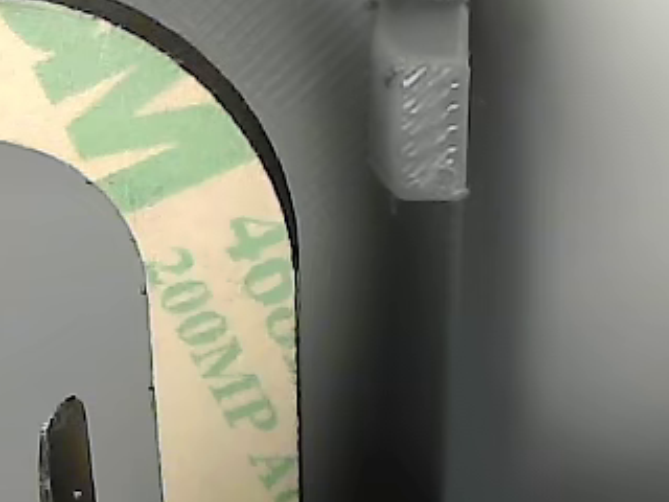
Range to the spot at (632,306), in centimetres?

Roughly 20.4 centimetres.

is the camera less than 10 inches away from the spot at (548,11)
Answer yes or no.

yes

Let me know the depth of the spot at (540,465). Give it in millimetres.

The camera is 216 millimetres from the spot at (540,465).

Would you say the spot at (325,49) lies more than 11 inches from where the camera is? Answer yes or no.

no

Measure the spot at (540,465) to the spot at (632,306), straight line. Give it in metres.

approx 0.030 metres

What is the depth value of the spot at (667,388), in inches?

8.2 inches.

